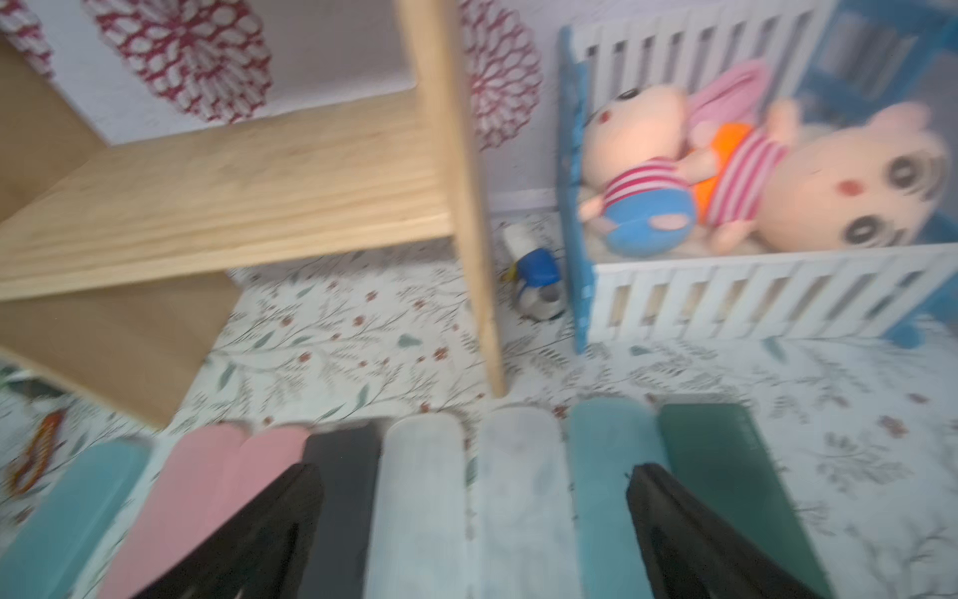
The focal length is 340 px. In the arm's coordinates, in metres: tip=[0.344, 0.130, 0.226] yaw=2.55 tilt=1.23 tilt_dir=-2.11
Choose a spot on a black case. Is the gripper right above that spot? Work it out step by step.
Black case: pixel (347, 466)
Where the gripper would land: (521, 578)
Gap right in the picture: about -0.147 m
Gap up in the picture: about 0.072 m
Picture right, in the arm's axes = (cos(yaw), sin(yaw)) = (cos(2.55), sin(2.55)) = (-0.830, 0.558)
Picture up, in the arm's axes = (-sin(yaw), cos(yaw)) = (-0.558, -0.830)
Move = gap right * picture right + gap up * picture up = -0.147 * (-0.830, 0.558) + 0.072 * (-0.558, -0.830) = (0.082, -0.142) m
New position = tip + move = (0.344, 0.130) + (0.082, -0.142) = (0.426, -0.012) m
Distance to move = sqrt(0.082^2 + (-0.142)^2) = 0.164 m
Lined up (within 0.02 m)? 0.164 >= 0.02, so no
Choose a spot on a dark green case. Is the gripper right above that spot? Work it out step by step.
Dark green case: pixel (725, 466)
Where the gripper would land: (521, 578)
Gap right in the picture: about 0.161 m
Gap up in the picture: about 0.059 m
Picture right, in the arm's axes = (cos(yaw), sin(yaw)) = (cos(2.55), sin(2.55)) = (-0.830, 0.558)
Picture up, in the arm's axes = (-sin(yaw), cos(yaw)) = (-0.558, -0.830)
Move = gap right * picture right + gap up * picture up = 0.161 * (-0.830, 0.558) + 0.059 * (-0.558, -0.830) = (-0.167, 0.041) m
New position = tip + move = (0.344, 0.130) + (-0.167, 0.041) = (0.177, 0.171) m
Distance to move = sqrt((-0.167)^2 + 0.041^2) = 0.172 m
Lined up (within 0.02 m)? 0.172 >= 0.02, so no
